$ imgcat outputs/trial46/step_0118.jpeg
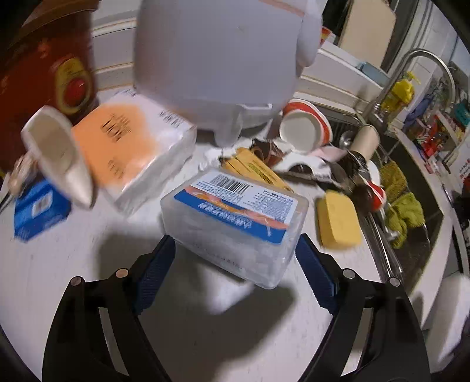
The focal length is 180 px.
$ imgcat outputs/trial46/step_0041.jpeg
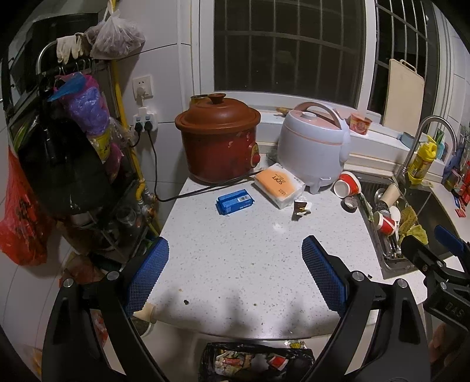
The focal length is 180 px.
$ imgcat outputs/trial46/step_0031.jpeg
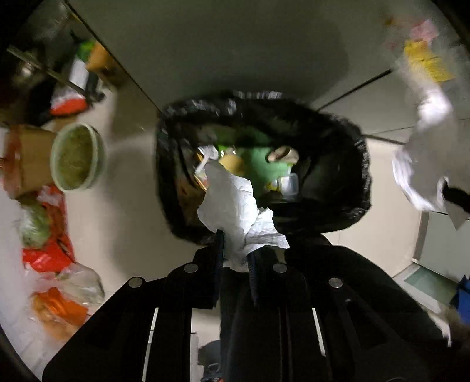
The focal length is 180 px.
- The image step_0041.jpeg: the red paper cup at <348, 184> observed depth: 0.451 meters.
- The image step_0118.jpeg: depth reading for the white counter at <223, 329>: 0.104 meters.
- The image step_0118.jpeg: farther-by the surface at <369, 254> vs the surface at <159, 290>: 0.057 meters.
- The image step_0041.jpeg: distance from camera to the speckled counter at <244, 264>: 0.330 meters.
